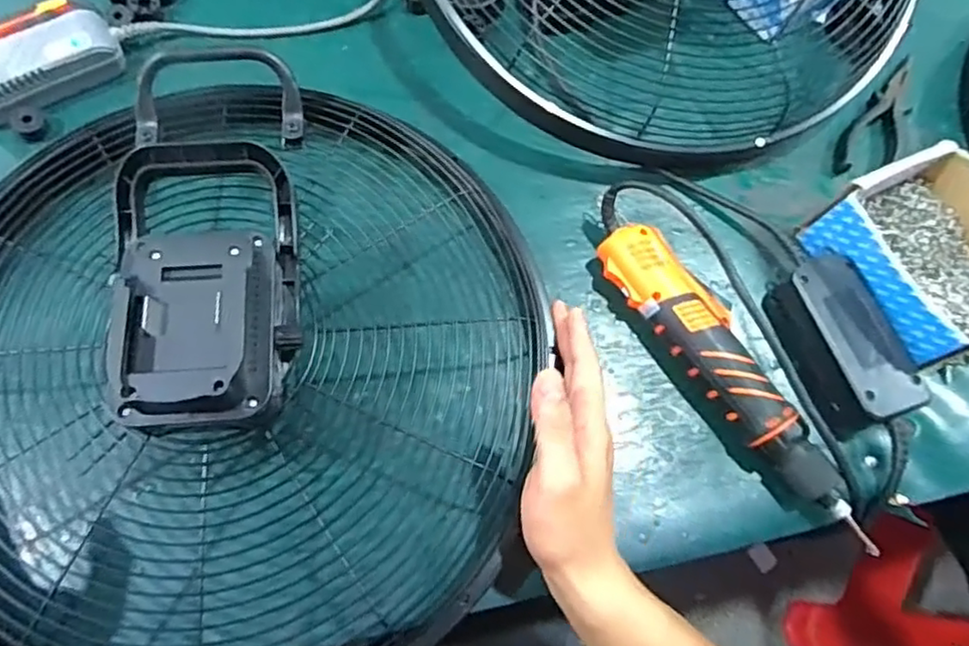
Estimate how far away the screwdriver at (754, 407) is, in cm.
46.2
